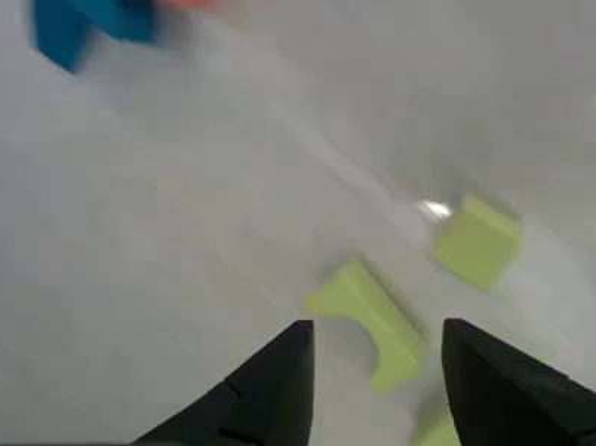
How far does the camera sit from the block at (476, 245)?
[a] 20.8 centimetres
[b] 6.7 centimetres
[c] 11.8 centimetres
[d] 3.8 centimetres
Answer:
a
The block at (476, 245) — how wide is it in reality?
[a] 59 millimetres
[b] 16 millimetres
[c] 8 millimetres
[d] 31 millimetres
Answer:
d
